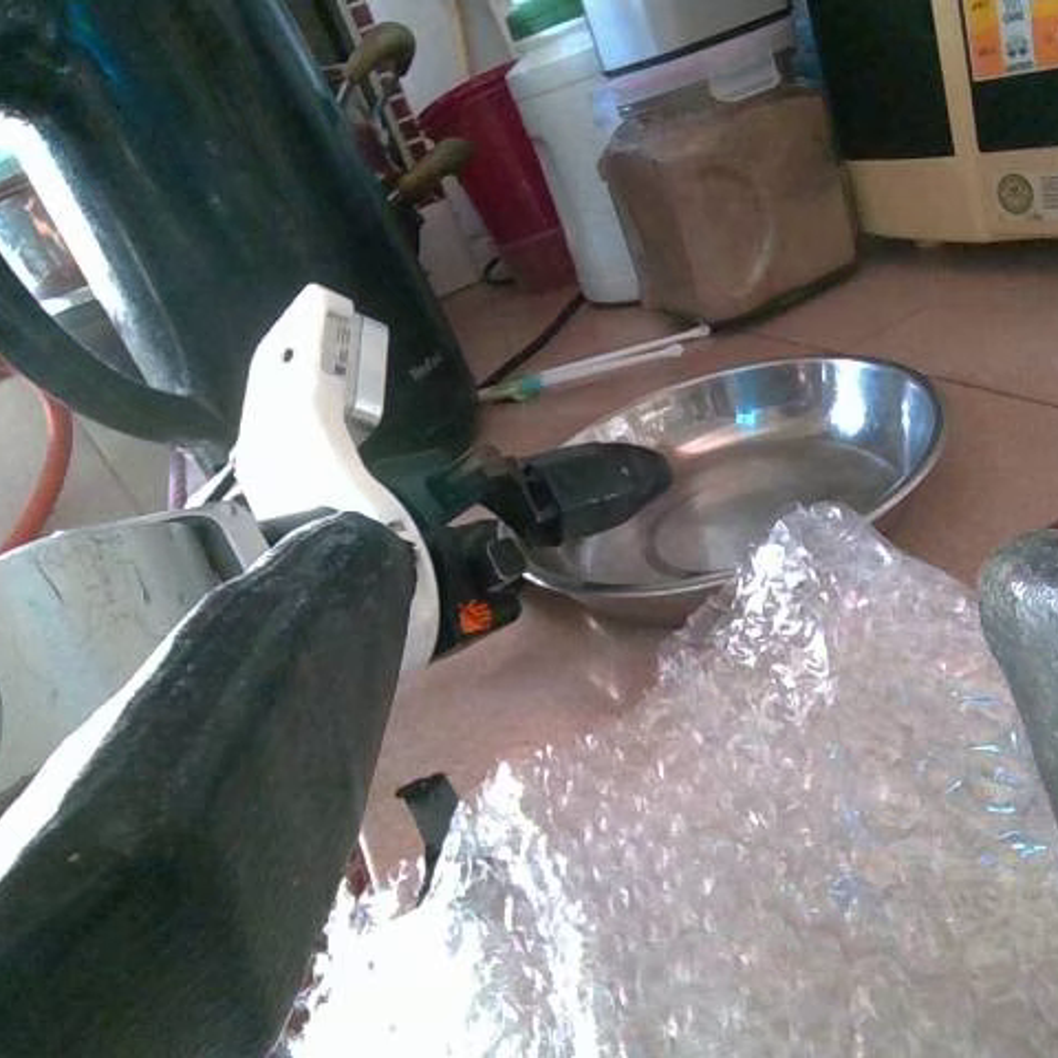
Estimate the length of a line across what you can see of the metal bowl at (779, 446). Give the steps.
Actual size ≈ 16.0 cm
Endpoints: (531, 579), (918, 373)
Size in the image = sqrt((918 - 531)^2 + (579 - 373)^2) = 438 px
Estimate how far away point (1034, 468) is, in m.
0.308
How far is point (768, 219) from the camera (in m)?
0.483
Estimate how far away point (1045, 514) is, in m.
0.285
